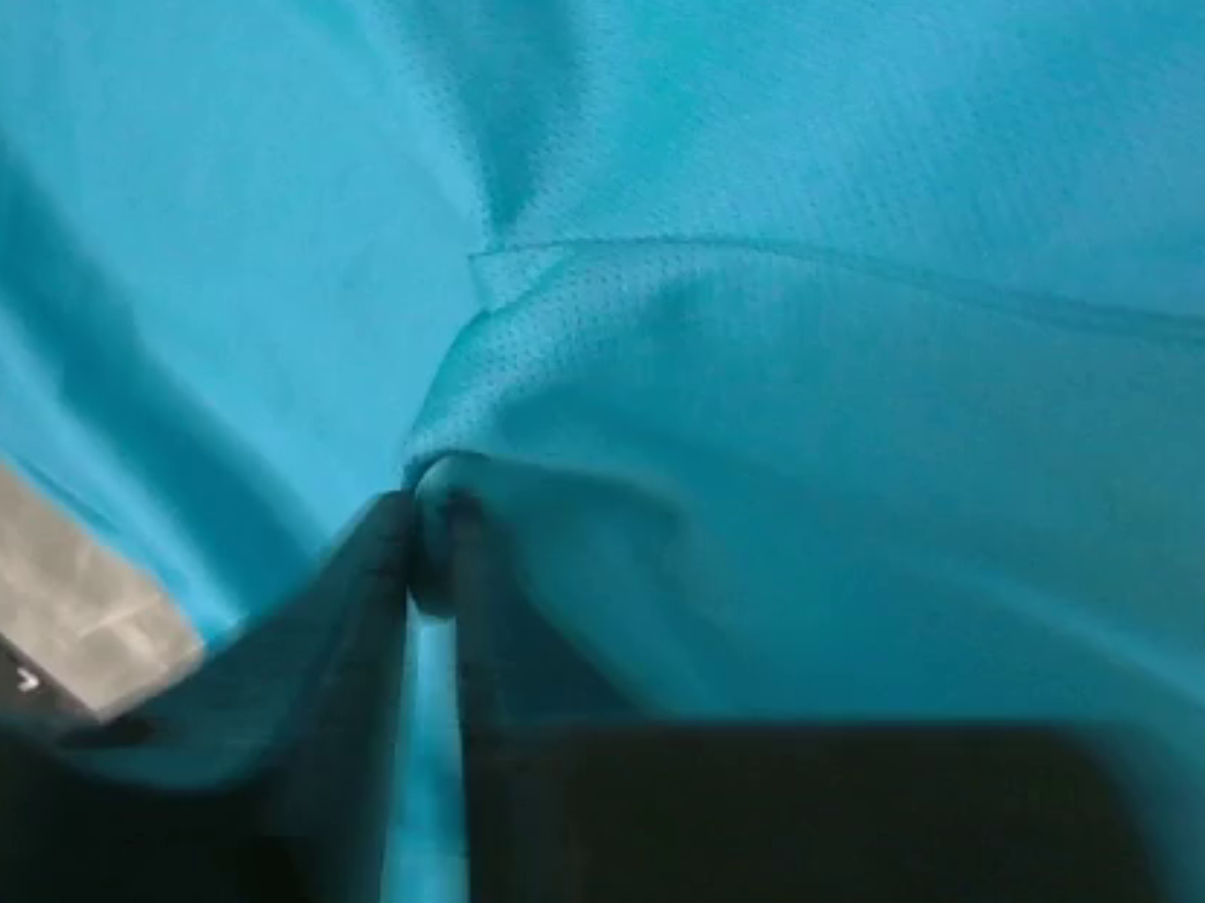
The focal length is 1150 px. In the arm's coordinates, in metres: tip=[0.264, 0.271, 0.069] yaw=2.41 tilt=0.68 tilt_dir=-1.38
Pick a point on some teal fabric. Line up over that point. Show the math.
Teal fabric: pixel (826, 36)
Where the gripper would land: (587, 386)
Error right in the picture ≈ 0.027 m
Error up in the picture ≈ 0.055 m
Picture right, in the arm's axes = (cos(yaw), sin(yaw)) = (cos(2.41), sin(2.41)) = (-0.744, 0.668)
Picture up, in the arm's axes = (-sin(yaw), cos(yaw)) = (-0.668, -0.744)
Move = error right · picture right + error up · picture up = 0.027 · (-0.744, 0.668) + 0.055 · (-0.668, -0.744) = (-0.057, -0.023) m
Target = tip + move = (0.264, 0.271) + (-0.057, -0.023) = (0.207, 0.248) m
Length of the move = √((-0.057)² + (-0.023)²) = 0.061 m
Lined up to begin with (within 0.02 m)? 0.061 ≥ 0.02, so no
